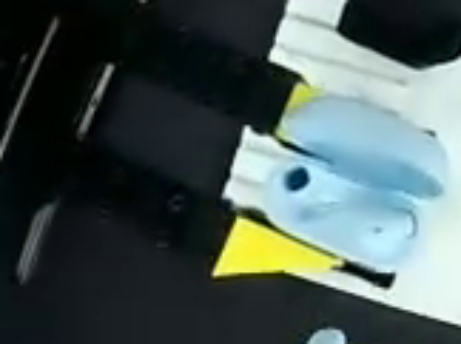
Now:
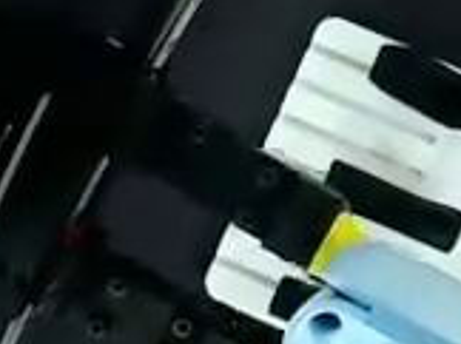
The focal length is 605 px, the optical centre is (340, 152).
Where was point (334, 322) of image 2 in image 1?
[304, 173]
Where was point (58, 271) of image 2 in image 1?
[73, 161]
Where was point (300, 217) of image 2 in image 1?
[267, 88]
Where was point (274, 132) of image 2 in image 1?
hidden
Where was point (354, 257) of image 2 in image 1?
[312, 107]
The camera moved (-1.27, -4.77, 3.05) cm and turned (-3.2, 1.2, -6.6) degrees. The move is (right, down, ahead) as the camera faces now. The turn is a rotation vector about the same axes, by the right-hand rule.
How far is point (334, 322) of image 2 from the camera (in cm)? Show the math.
In image 1: (304, 173)
Lens distortion: too large to triangulate
Estimated depth ~ 14.7 cm
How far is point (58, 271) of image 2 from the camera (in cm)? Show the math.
In image 1: (73, 161)
Lens distortion: too large to triangulate
Estimated depth ~ 14.3 cm
